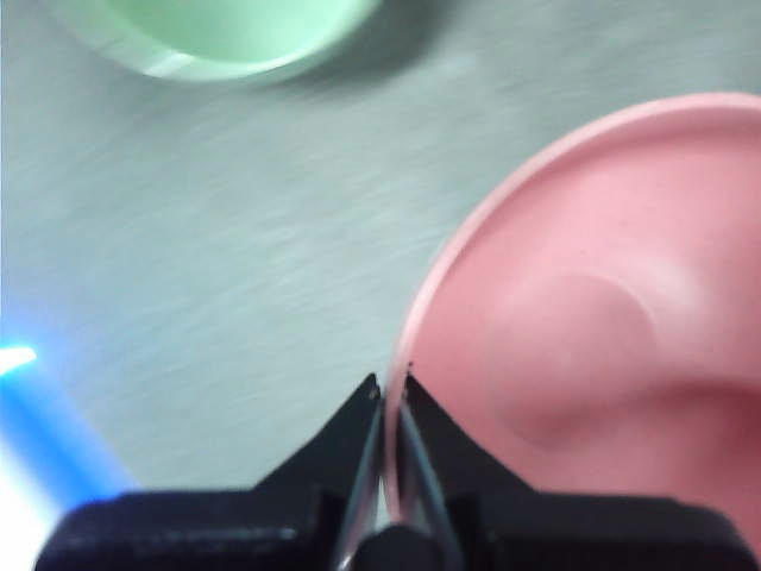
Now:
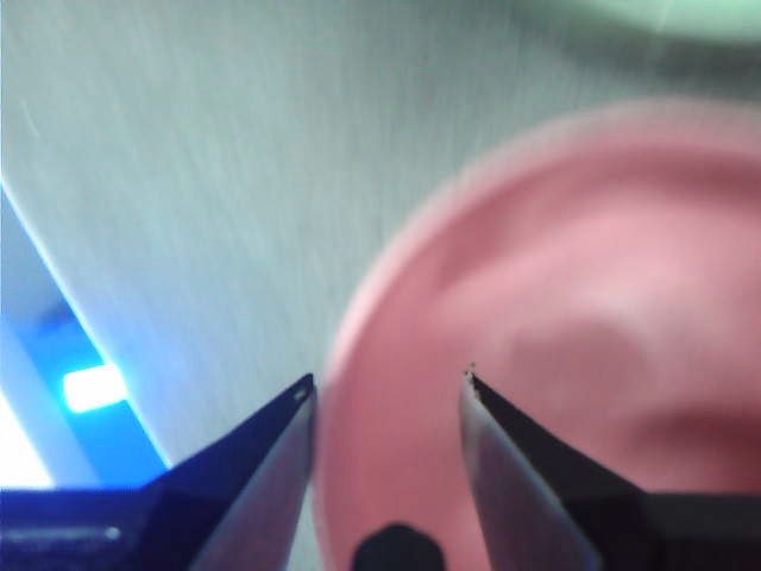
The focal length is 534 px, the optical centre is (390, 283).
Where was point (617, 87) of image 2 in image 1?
[272, 101]
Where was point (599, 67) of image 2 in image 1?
[259, 89]
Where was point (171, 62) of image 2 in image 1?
out of view
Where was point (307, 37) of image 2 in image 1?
[71, 82]
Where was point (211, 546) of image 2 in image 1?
on the gripper
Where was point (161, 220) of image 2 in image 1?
out of view
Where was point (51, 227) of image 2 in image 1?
out of view
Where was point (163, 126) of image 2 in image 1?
out of view
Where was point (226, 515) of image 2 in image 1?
on the gripper
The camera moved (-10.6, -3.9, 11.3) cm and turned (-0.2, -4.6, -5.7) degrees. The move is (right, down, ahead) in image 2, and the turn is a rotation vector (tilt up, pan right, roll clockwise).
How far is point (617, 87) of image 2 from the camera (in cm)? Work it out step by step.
Same point in image 1: (272, 101)
Lens distortion: small
Corrected for the turn = (272, 101) rotated by (0.2, 4.6, 5.7) degrees = (335, 93)
Disparity in x = 335 - 617 = -282 px
Pixels from centre = 335 - 390 = -55 px
Depth = (focal length * move right - pixels from centre * move ahead) / disparity = (534 * (-10.6) - (-55) * 11.3) / (-282) = (-5660.4 - (-621.5)) / (-282) = -5038.9 / (-282) = 17.9 cm
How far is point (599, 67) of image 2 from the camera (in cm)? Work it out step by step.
Same point in image 1: (259, 89)
Lens distortion: small
Corrected for the turn = (259, 89) rotated by (0.2, 4.6, 5.7) degrees = (323, 80)
Disparity in x = 323 - 599 = -276 px
Pixels from centre = 323 - 390 = -67 px
Depth = (focal length * move right - pixels from centre * move ahead) / disparity = (534 * (-10.6) - (-67) * 11.3) / (-276) = (-5660.4 - (-757.1)) / (-276) = -4903.3 / (-276) = 17.8 cm
